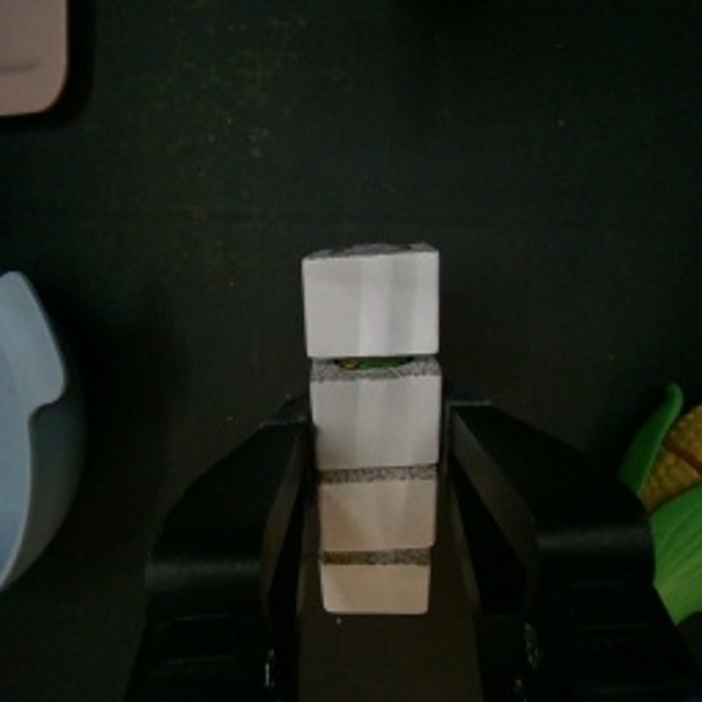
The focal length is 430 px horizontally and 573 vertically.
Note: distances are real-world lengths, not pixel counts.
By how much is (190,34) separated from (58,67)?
0.062 m

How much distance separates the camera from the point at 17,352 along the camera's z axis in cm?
16.5

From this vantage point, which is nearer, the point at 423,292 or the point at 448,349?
the point at 423,292

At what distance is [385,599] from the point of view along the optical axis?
125mm

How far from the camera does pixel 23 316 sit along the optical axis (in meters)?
0.164

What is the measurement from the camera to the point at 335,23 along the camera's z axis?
179 mm

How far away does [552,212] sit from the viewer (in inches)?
6.67

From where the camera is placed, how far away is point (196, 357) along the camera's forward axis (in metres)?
0.206

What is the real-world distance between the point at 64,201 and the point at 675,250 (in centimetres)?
27.3

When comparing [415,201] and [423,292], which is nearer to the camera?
[423,292]

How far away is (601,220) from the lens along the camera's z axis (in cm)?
16.6

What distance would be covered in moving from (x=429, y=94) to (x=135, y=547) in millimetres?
217

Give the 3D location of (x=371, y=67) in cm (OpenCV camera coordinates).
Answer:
(0.8, -8.8, 17.8)

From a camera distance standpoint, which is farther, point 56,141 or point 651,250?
point 56,141

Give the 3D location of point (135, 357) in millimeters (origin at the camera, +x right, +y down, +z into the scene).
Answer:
(-108, 3, 213)

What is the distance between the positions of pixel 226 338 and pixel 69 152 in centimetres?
10.6

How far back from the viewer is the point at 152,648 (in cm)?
6.8

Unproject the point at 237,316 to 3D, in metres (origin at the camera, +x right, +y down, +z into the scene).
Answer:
(-0.054, -0.011, 0.200)

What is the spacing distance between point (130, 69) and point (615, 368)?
235 mm

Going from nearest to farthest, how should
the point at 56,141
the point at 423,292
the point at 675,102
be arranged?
the point at 423,292 → the point at 675,102 → the point at 56,141

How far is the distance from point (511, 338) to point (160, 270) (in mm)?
162

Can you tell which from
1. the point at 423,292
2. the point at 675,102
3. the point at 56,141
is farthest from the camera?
the point at 56,141

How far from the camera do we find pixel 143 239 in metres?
0.207
